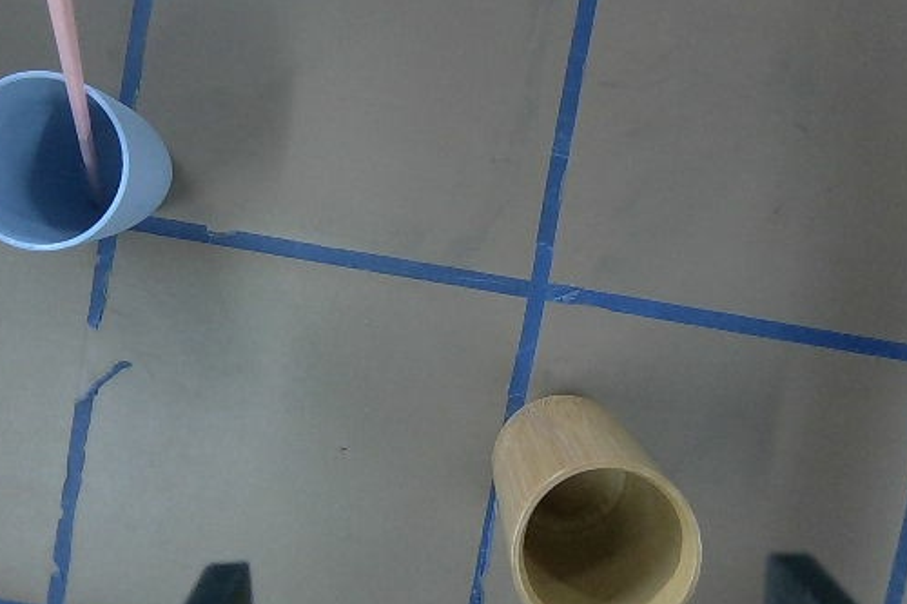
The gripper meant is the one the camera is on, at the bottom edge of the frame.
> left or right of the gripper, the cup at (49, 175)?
Left, as far as I can tell.
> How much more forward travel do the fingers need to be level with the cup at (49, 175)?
About 11.7 in.
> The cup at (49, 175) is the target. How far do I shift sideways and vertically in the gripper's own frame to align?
You'd move 8.7 in to the left and 3.0 in up.
